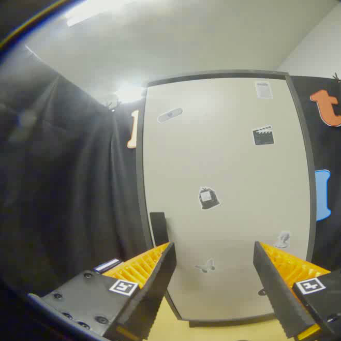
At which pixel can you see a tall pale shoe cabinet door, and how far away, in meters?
(225, 190), 0.265 meters

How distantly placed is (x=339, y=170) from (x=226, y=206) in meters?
0.677

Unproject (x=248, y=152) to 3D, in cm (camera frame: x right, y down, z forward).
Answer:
(12.9, -3.6, 26.3)

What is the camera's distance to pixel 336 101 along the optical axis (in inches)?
18.11

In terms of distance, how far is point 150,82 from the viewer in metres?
0.340

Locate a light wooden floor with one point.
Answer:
[205,337]

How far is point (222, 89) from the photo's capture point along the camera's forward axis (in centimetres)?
29.1

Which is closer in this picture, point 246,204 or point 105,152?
point 246,204

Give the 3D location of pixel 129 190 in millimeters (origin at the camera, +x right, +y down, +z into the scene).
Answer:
(-247, 129, 995)

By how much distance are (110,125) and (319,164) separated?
1265 millimetres

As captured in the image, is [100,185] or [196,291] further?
[100,185]

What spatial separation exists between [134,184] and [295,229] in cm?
89.0

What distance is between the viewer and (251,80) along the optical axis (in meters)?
0.277

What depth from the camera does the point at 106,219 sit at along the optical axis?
92.4 centimetres

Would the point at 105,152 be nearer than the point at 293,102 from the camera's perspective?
No

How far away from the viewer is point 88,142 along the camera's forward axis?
0.917 metres

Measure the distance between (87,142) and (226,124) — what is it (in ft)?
2.861

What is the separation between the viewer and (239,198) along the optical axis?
10.14 inches

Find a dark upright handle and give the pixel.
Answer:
(158, 228)

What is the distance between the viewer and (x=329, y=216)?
1.592ft
